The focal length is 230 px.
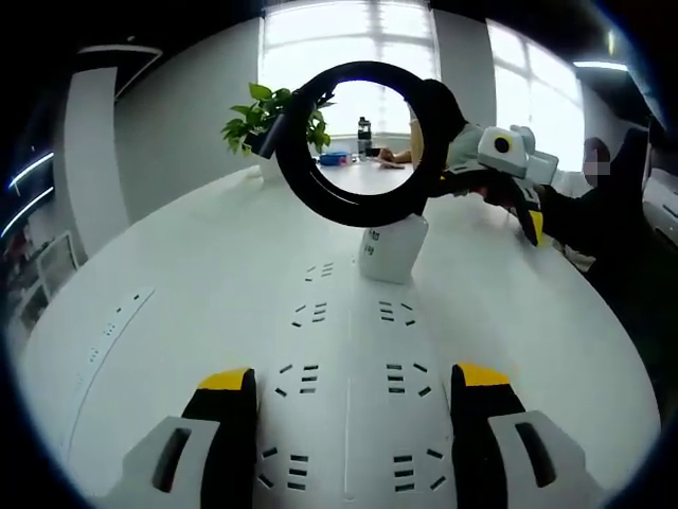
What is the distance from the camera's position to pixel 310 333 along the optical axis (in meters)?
0.11

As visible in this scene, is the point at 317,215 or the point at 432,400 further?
the point at 317,215

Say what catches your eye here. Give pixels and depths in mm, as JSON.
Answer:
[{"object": "white charger", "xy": [392, 250], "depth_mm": 139}, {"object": "bottle", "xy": [363, 127], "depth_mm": 990}, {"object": "potted plant", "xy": [260, 117], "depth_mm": 565}, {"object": "white power strip", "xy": [348, 350], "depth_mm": 100}, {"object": "seated person", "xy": [445, 117], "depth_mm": 85}]

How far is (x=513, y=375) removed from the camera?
0.354ft

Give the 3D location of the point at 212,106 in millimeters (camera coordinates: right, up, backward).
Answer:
(-1377, 1617, -1521)

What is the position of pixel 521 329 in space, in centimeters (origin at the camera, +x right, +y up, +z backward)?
(14.3, -5.2, -14.0)

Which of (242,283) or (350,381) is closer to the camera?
(350,381)

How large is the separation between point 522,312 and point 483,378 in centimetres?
12.2

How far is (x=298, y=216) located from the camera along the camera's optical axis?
362 mm

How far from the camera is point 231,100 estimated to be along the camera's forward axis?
59.73 inches

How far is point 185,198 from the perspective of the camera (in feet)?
2.23

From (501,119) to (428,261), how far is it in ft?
8.11

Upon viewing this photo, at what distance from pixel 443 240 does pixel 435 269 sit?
7.5cm

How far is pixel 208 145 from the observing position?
1735 millimetres

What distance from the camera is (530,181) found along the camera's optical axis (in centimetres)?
22.2

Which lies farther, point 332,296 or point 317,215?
point 317,215

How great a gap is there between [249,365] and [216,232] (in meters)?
0.29

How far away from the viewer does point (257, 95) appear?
1.775ft
